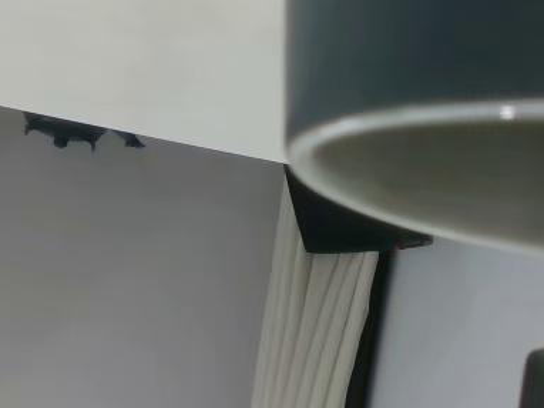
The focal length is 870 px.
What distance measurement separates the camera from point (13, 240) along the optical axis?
4.822 ft

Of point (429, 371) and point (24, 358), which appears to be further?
point (24, 358)

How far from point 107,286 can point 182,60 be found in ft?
3.500

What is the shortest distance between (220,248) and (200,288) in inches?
3.06

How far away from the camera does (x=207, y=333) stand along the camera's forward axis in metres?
1.505

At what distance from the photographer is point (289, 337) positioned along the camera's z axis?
1.328 meters

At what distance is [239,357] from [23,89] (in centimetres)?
98.9

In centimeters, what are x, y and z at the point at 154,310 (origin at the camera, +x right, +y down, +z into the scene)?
(-20.1, 18.2, 149.5)

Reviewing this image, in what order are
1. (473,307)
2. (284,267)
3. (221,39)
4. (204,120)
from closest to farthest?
(221,39)
(204,120)
(473,307)
(284,267)

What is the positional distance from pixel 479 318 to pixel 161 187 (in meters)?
0.719

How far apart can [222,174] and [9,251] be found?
1.255 ft

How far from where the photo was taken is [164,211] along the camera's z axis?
1.516 meters

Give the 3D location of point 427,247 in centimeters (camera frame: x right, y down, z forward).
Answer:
(21.1, 5.9, 117.5)

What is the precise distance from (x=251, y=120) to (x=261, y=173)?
0.986 meters

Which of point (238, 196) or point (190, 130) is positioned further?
point (238, 196)

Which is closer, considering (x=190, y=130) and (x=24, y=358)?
(x=190, y=130)

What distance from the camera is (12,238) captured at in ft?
4.822

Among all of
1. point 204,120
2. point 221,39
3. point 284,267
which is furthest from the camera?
point 284,267

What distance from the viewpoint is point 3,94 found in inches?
24.18

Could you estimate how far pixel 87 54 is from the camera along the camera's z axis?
488mm

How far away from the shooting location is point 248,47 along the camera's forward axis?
16.90 inches

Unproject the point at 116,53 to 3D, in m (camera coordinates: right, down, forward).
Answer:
(-0.084, -0.081, 0.475)

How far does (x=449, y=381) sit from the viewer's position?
0.999 m
